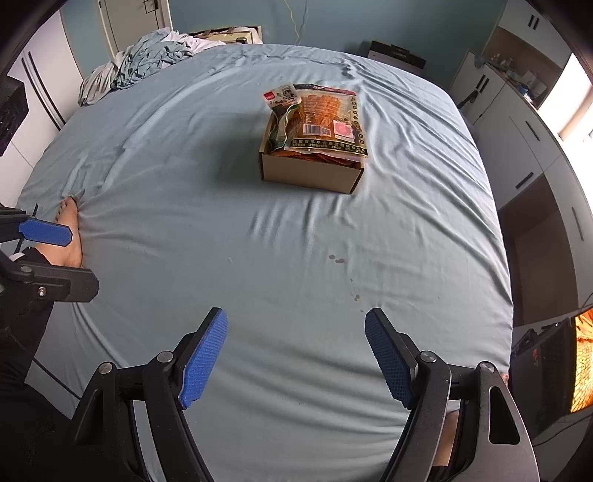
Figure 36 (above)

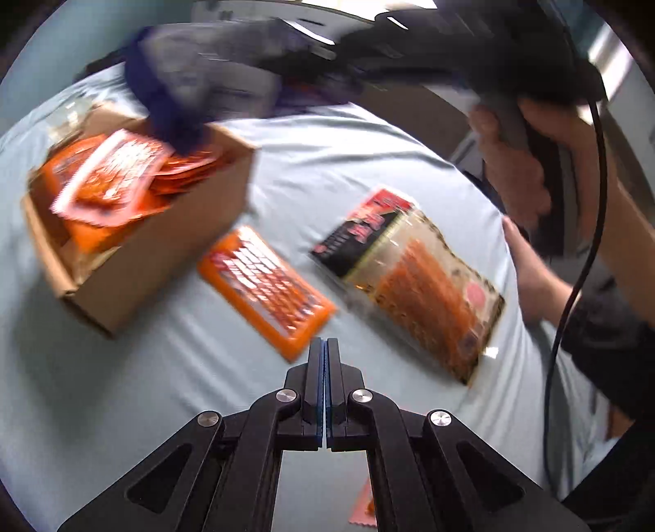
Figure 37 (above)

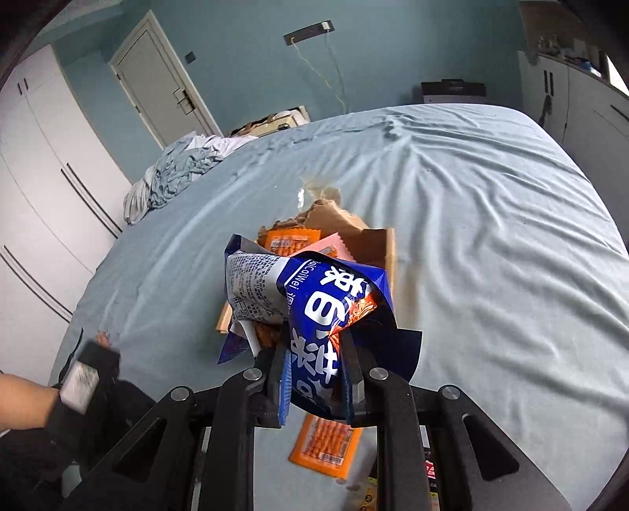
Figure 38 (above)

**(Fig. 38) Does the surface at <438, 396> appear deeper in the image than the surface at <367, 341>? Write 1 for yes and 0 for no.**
0

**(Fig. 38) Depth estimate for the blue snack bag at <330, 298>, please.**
Somewhere near 92 millimetres.

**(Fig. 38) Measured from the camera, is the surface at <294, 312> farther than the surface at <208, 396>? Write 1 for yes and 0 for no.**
1

